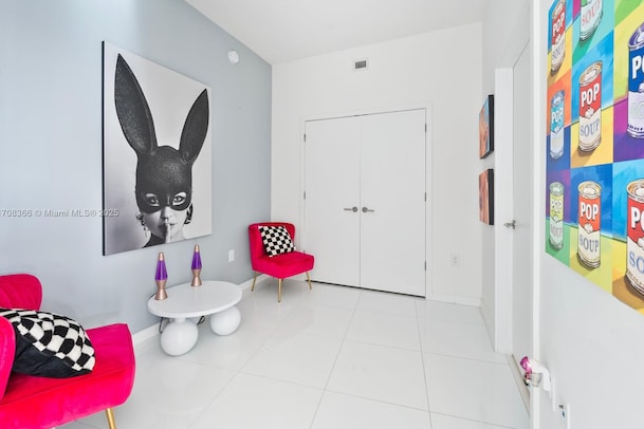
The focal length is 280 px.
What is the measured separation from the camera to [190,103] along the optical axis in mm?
2479

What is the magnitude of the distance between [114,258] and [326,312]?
180 cm

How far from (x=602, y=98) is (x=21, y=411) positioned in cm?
206

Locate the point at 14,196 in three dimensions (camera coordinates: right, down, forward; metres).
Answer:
(-1.62, -0.10, 1.46)

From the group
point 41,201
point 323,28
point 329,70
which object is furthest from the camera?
point 329,70

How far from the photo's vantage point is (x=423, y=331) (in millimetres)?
2338

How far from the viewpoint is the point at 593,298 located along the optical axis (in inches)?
30.1

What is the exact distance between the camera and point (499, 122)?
76.2 inches

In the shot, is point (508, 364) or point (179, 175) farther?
point (179, 175)

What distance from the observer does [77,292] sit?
5.70ft

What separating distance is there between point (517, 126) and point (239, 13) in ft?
8.47

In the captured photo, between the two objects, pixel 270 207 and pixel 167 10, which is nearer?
pixel 167 10

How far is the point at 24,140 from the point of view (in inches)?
58.5

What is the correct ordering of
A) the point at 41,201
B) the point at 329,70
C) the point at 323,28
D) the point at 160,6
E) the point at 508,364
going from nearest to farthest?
the point at 41,201 < the point at 508,364 < the point at 160,6 < the point at 323,28 < the point at 329,70

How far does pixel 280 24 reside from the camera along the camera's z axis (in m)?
2.80

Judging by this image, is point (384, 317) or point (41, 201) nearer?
point (41, 201)

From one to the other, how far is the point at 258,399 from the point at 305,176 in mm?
2542

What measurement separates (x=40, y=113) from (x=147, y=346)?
5.49ft

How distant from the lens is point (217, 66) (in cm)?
281

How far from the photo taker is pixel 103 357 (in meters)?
1.27

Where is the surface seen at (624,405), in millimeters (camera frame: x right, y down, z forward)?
(700, 441, 645)

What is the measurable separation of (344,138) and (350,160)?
270mm

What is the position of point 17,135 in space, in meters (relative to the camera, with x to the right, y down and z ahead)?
(-1.61, -0.42, 1.46)
